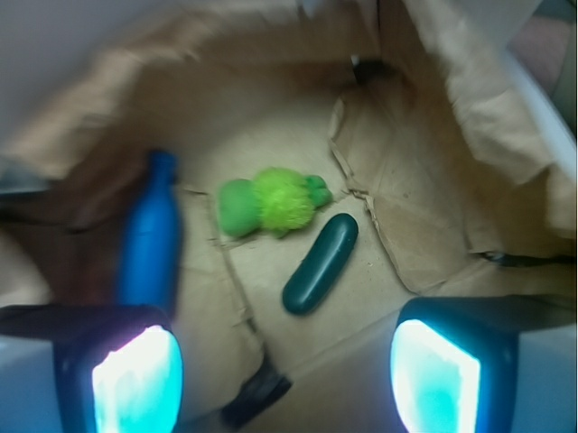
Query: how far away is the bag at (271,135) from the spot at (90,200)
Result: 134 millimeters
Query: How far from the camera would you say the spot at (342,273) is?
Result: 203 millimeters
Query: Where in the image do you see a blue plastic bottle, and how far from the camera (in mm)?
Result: (150,240), 185 millimeters
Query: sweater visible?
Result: Nope
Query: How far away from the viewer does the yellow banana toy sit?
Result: Not found
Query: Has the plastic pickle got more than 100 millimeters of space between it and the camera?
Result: Yep
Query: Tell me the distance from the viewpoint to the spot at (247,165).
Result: 219 millimeters
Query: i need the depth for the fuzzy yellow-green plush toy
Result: 184 millimeters
